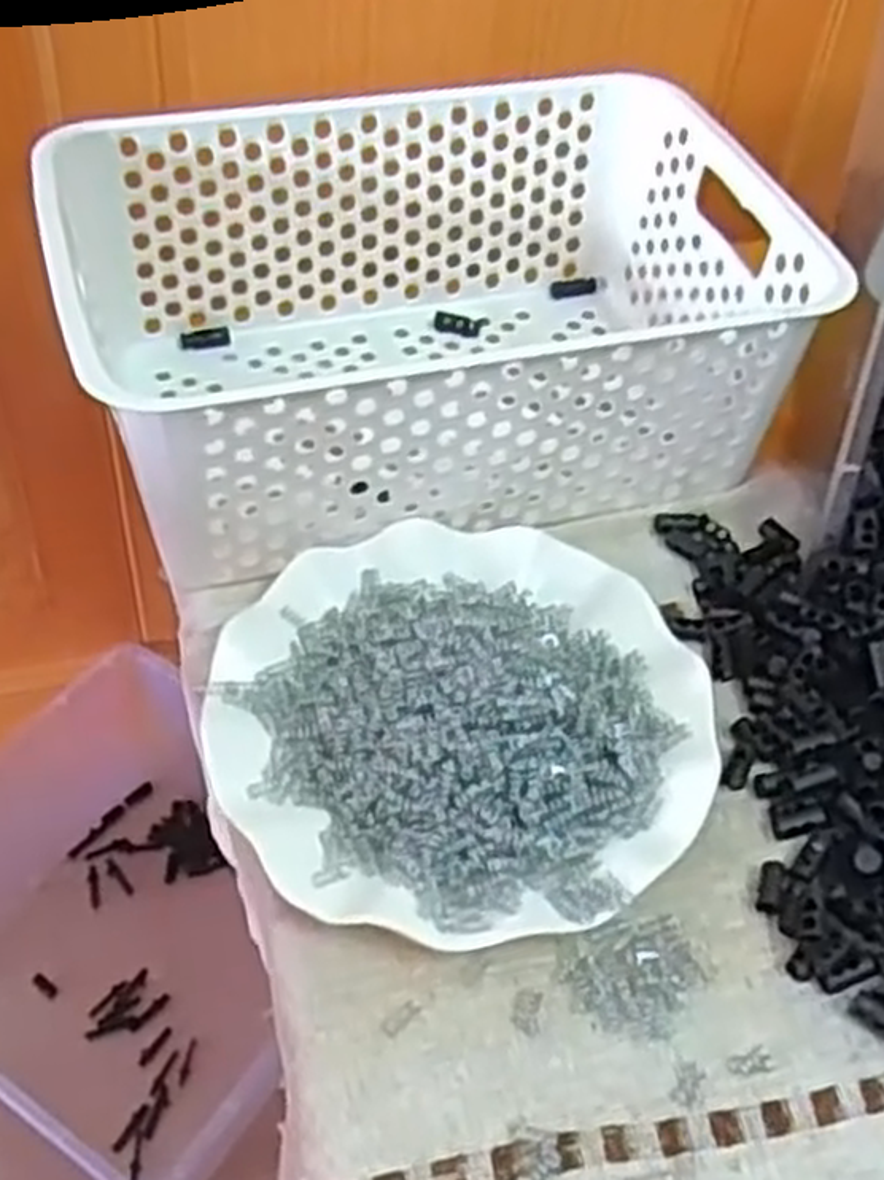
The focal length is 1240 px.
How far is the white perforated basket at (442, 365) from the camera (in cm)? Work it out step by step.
Edge pixels: (77, 382), (829, 240)
Physical span ≈ 34.6 cm
Span in the image = sqrt((829 - 77)^2 + (382 - 240)^2) = 765 px
Distance from the camera = focal length * physical span / span in the image = 1240 * 34.6 / 765 = 56.1 cm
